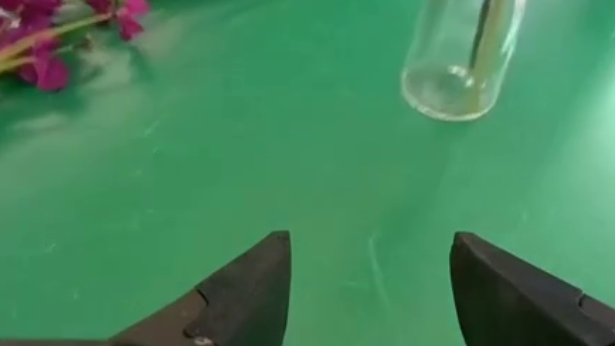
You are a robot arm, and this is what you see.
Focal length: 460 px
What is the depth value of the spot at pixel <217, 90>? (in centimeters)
29.4 cm

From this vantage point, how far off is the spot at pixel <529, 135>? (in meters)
0.280 m

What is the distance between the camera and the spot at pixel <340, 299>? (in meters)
0.208 m

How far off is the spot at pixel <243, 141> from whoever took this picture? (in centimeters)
26.7 cm

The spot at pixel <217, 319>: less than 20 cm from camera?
yep

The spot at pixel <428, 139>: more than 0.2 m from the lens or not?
yep

